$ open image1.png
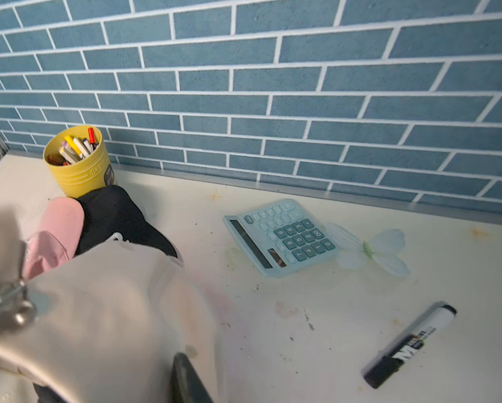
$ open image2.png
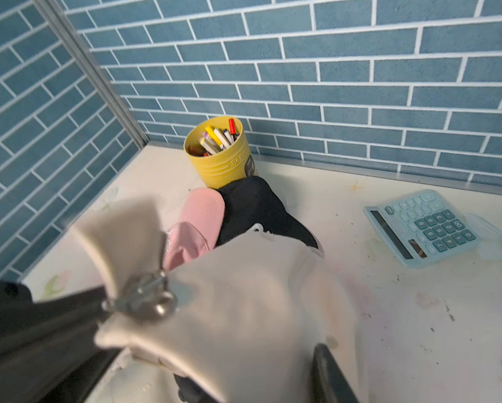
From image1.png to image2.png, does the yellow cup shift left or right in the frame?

Right

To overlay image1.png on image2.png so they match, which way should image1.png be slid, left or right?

Right

